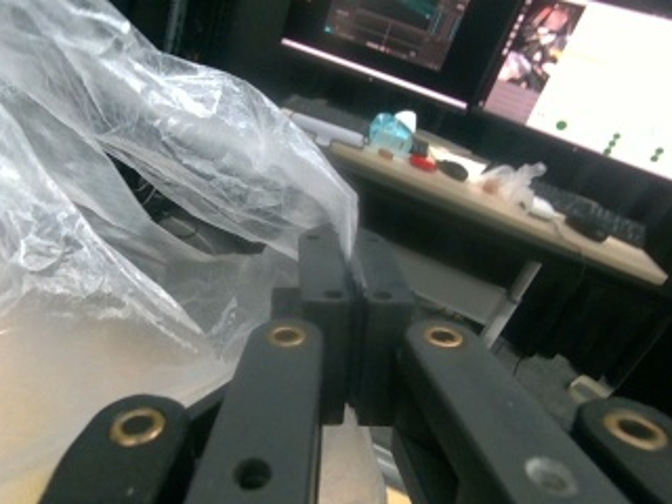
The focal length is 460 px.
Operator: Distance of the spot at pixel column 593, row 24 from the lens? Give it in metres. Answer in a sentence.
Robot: The camera is 1.20 m from the spot at pixel column 593, row 24.
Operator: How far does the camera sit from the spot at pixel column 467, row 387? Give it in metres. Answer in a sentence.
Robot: It's 0.06 m away.
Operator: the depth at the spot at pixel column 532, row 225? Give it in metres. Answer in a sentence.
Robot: It's roughly 1.05 m from the lens.
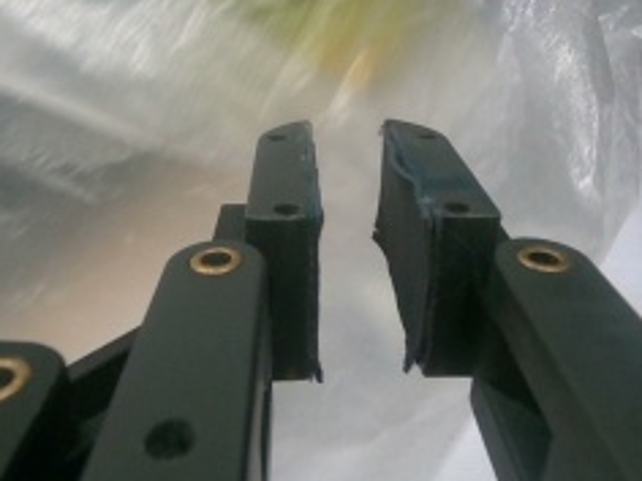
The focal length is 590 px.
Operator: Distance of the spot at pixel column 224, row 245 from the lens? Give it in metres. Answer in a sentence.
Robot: The camera is 0.08 m from the spot at pixel column 224, row 245.
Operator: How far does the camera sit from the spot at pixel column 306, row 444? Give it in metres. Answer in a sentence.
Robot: It's 0.25 m away.
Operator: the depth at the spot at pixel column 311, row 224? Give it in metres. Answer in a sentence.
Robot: It's roughly 0.09 m from the lens.
